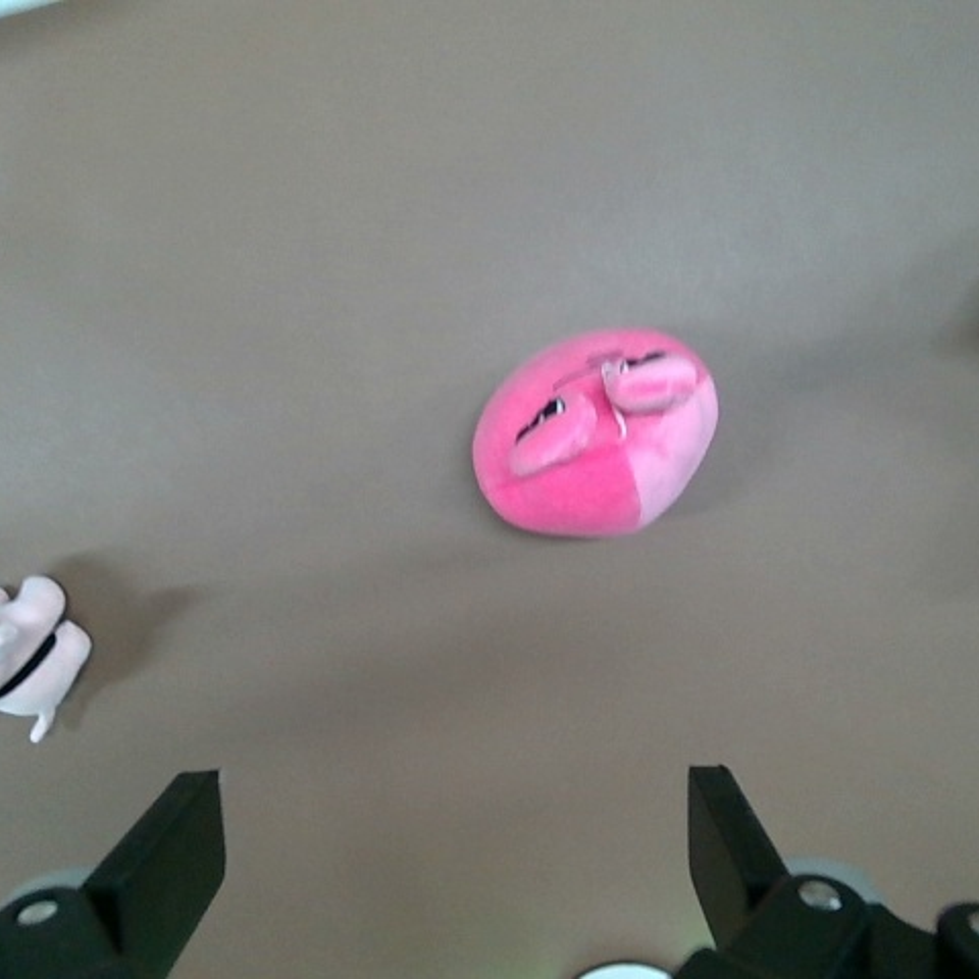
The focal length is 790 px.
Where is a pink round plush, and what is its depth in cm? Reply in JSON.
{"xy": [594, 433], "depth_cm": 52.1}
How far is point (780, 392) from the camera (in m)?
0.658
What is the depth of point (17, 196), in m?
0.683
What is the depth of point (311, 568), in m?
0.707
